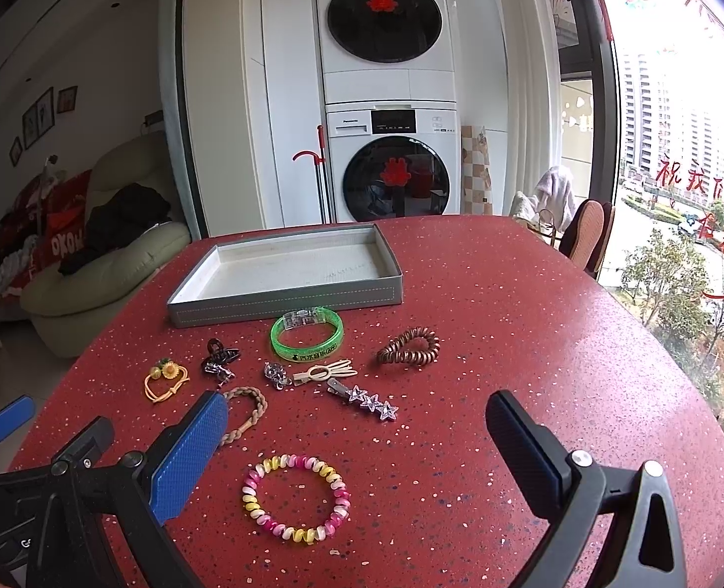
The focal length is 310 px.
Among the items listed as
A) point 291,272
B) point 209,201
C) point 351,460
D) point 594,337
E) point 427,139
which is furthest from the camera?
point 427,139

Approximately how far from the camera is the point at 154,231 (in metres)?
1.003

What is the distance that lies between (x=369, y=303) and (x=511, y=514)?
0.263 meters

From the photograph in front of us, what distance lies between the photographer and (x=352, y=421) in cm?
21.9

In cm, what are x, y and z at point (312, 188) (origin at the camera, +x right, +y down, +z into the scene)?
(-23.2, -50.4, 139.3)

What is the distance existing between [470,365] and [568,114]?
4.851 ft

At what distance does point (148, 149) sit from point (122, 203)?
412 mm

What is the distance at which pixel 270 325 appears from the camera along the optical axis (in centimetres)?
33.8

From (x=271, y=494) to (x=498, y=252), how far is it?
47.4 cm

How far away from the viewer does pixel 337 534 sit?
140 millimetres

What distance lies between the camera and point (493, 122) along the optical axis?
1321 millimetres

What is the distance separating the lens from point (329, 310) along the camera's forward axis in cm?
32.8

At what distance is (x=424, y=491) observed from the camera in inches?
6.41

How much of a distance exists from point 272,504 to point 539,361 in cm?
25.8

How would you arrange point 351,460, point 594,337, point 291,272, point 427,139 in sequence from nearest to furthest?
point 351,460, point 594,337, point 291,272, point 427,139

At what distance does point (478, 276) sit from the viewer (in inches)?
16.08

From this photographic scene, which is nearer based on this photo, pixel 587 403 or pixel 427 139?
pixel 587 403

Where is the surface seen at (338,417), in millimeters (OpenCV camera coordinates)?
(-18, 95, 222)

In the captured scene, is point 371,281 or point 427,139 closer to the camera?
point 371,281

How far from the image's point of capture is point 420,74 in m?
1.083

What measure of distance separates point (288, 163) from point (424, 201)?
669mm

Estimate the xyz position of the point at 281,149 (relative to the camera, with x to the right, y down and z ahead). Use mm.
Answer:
(-375, -680, 1292)

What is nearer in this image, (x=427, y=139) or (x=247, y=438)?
(x=247, y=438)
